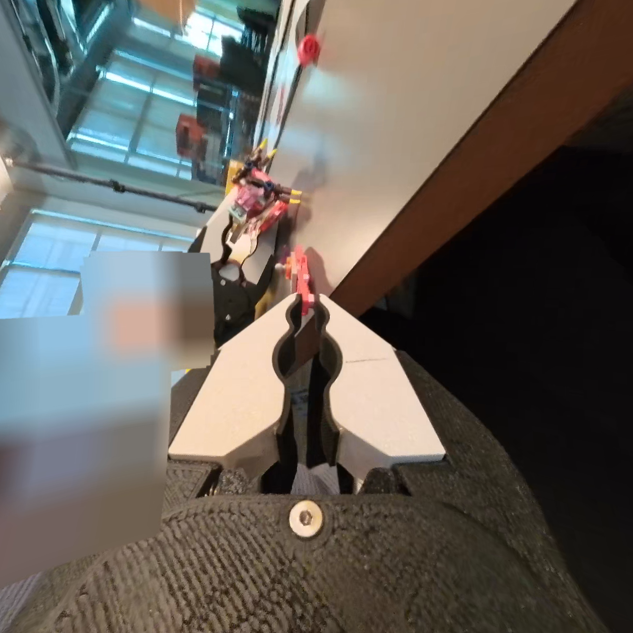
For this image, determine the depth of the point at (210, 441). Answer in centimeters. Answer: 6.6
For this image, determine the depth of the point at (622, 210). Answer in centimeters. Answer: 14.7
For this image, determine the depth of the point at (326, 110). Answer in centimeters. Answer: 21.8
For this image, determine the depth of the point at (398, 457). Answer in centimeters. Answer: 6.4
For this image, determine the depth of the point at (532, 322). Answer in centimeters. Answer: 17.3
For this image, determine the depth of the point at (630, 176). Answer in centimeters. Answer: 14.4
